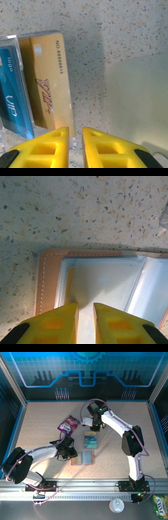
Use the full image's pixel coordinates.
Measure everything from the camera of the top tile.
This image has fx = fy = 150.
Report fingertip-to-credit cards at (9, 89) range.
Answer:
73mm
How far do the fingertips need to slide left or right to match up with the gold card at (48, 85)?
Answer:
Left: 22mm
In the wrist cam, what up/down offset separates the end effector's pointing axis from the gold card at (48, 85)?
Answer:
Up: 13mm
